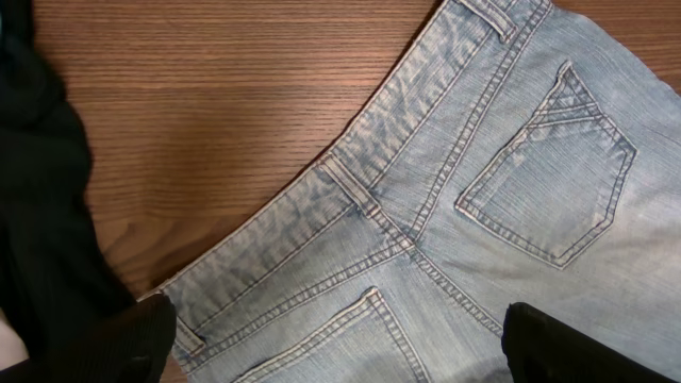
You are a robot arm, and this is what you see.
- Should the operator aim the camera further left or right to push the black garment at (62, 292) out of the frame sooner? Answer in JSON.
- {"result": "right"}
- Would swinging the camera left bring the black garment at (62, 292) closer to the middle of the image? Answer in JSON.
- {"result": "yes"}
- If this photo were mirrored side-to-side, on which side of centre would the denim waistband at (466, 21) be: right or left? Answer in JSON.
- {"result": "left"}
